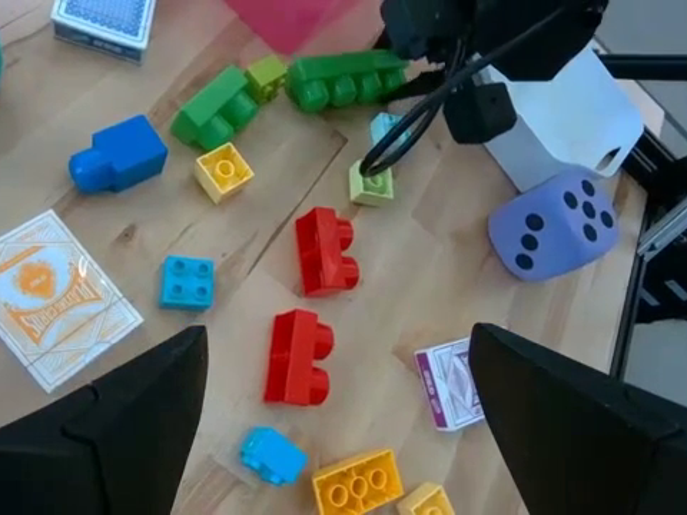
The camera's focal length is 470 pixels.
How far off is the long green block at (345, 79) from the fingertips in each gripper direction? right: 29 mm / up: 68 mm / forward: 343 mm
How much lateral travel brings the tool tip in line with the red block at (301, 336)? left: 10 mm
Calculate the tool-frame translation, excluding approach, that aligns the gripper with the yellow block at (358, 484). right: 29 mm / down: 196 mm
If the hand keeps moving straight where it points, how far until the fingertips are level with the red block at (301, 336)? about 182 mm
